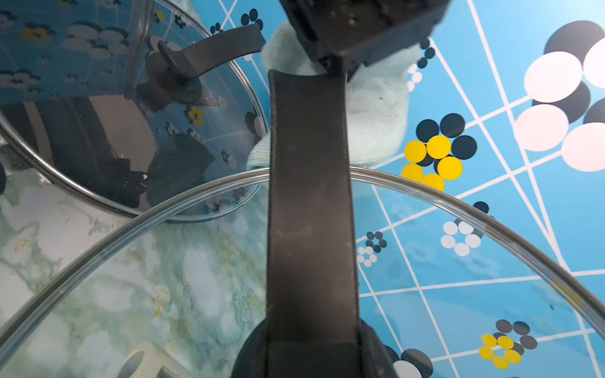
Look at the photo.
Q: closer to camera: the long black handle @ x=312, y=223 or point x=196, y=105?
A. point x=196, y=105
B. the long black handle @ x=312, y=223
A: B
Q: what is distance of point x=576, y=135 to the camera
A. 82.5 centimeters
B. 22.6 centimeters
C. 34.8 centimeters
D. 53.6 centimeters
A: C
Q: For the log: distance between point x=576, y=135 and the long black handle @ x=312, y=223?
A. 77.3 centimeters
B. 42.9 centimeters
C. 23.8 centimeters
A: B
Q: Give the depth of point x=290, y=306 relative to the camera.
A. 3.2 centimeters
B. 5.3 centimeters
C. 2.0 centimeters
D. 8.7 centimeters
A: D
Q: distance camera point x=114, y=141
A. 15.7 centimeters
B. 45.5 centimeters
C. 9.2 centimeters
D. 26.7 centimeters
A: D
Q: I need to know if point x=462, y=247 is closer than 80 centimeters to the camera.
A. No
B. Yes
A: B
